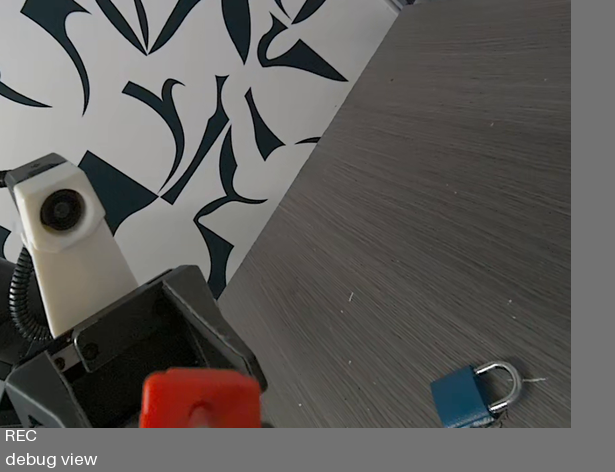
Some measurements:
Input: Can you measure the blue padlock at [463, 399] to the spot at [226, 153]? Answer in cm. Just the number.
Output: 49.1
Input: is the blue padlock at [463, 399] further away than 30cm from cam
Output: yes
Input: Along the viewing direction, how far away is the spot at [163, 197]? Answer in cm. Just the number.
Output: 72.0
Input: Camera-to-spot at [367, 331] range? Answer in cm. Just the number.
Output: 48.0
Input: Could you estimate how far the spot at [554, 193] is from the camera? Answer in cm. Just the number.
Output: 41.0
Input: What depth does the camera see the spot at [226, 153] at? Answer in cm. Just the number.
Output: 74.3
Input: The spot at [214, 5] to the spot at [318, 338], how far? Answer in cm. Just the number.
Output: 47.3
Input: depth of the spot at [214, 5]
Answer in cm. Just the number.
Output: 66.6
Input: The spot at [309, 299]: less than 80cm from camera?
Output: yes
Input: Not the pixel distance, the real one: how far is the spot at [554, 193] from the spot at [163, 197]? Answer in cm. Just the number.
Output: 51.7
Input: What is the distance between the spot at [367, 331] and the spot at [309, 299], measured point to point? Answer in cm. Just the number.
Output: 10.1
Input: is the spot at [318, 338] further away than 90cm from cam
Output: no
